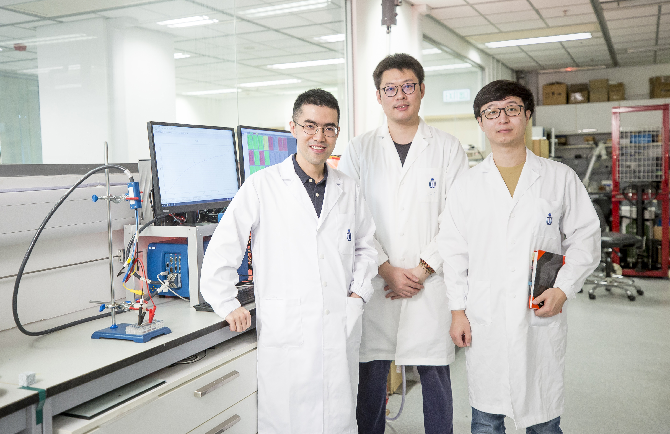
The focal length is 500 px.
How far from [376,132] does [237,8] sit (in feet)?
4.85

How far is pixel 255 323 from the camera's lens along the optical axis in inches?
61.6

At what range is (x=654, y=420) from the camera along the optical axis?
8.09 ft

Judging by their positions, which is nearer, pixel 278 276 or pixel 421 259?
pixel 278 276

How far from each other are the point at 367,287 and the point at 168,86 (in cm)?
162

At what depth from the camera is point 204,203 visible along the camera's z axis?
179cm

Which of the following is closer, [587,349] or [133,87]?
[133,87]

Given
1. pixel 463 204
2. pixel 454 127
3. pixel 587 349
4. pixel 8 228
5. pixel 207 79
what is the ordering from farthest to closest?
pixel 454 127 → pixel 587 349 → pixel 207 79 → pixel 463 204 → pixel 8 228

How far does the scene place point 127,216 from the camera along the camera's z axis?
182cm

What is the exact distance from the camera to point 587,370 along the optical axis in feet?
10.3

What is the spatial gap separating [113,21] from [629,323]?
14.2 ft

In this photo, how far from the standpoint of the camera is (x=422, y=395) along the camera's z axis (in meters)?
1.87

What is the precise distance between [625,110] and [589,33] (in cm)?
116

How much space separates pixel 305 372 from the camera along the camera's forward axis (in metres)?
1.46

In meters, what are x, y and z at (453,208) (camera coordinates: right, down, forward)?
(0.41, -0.03, 1.71)

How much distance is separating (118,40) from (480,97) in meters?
1.73

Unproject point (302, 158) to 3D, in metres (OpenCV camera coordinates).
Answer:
(-0.10, -0.19, 1.61)

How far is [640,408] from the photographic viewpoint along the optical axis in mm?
2598

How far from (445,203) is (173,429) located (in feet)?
3.97

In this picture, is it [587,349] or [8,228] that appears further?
[587,349]

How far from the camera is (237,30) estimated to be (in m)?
2.93

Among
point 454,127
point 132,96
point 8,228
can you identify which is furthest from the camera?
point 454,127

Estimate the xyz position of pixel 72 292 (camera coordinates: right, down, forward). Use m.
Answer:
(-0.87, 0.25, 1.65)
